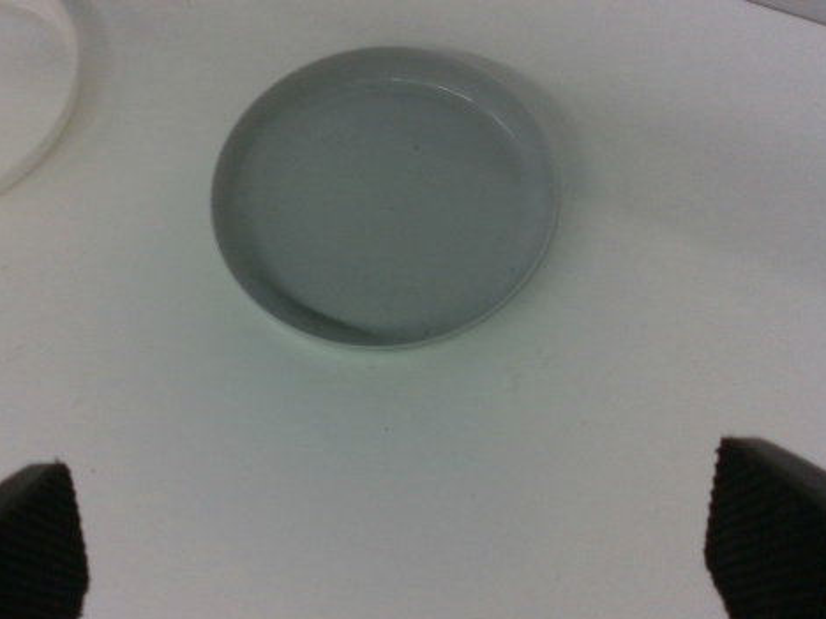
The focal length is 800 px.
**How close are the fingertips to the grey bowl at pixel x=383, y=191, distance-wise?
(A) 34.6cm (B) 21.5cm**
(A)

